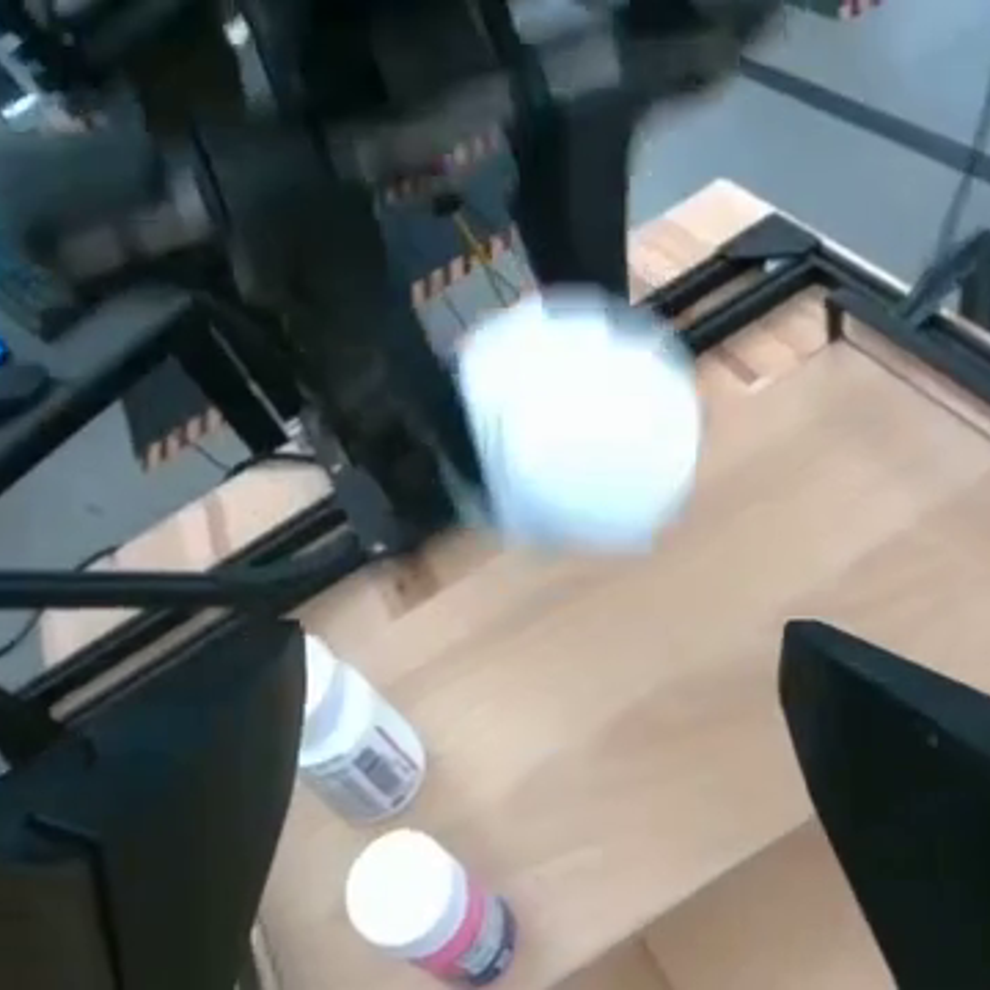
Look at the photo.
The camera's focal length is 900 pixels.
Is the white cap at (405, 878) too wide to fit in a gripper that opens to 8 centimetres?
A) No B) Yes
=> A
Tell me the move, in the camera's own directions (left/right, up/down, forward/back), that brings the white cap at (405, 878) to where the white-capped bottle at (361, 754) is.
A) right by 2.2 centimetres, down by 2.6 centimetres and forward by 5.9 centimetres B) left by 2.2 centimetres, down by 2.6 centimetres and forward by 5.9 centimetres C) right by 2.2 centimetres, up by 2.6 centimetres and forward by 5.9 centimetres D) left by 2.2 centimetres, up by 2.6 centimetres and forward by 5.9 centimetres
=> D
